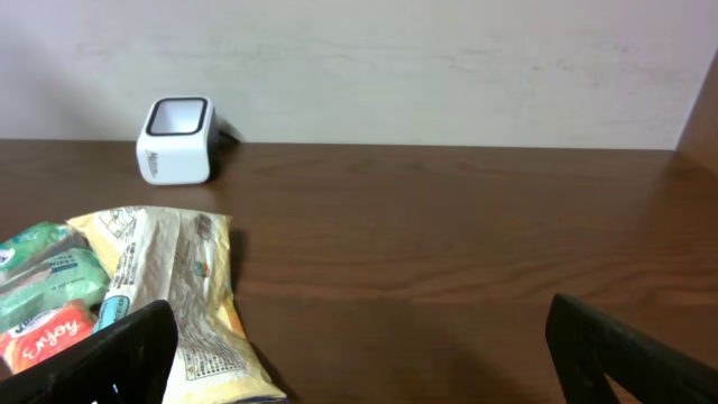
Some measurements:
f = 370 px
<question>Measured only along the gripper's pointing direction, how far away from the fingertips is the orange-red packet?
(1) 1.2 in
(2) 0.7 in
(3) 2.2 in
(4) 4.1 in</question>
<answer>(4) 4.1 in</answer>
